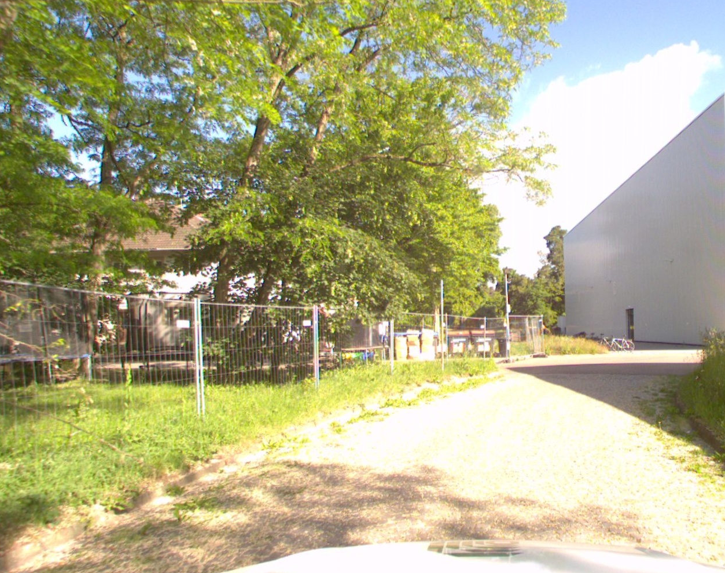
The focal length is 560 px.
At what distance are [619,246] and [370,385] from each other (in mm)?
45045

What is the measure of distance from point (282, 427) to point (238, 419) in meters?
0.74

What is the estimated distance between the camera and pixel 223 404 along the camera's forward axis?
30.8 ft

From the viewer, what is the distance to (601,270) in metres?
56.9

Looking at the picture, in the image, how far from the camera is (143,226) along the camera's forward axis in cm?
1229

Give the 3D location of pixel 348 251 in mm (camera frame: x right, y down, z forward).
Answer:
(-213, -728, 12549)

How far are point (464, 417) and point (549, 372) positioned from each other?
9.03 m

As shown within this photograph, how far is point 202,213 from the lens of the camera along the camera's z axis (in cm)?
1378

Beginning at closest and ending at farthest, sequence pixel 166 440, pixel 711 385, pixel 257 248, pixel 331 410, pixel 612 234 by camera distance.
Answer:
pixel 166 440
pixel 711 385
pixel 331 410
pixel 257 248
pixel 612 234

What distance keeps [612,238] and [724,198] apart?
2329cm

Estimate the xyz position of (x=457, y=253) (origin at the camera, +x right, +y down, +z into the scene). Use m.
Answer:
(4.70, -1.57, 26.83)

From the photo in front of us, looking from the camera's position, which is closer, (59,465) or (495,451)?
(59,465)

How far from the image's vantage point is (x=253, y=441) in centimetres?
784

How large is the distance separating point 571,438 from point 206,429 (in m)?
4.76

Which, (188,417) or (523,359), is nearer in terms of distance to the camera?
(188,417)

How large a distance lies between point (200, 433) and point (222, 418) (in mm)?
545

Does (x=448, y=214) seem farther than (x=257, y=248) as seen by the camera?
Yes

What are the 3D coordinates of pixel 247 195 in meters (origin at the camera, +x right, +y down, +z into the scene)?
(-2.28, -1.85, 12.64)

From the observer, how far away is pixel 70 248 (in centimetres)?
1088

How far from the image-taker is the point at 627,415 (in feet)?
28.5

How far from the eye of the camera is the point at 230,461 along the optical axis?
716cm

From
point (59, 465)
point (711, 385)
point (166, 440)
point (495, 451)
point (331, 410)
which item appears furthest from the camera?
point (331, 410)

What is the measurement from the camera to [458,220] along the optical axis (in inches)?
982
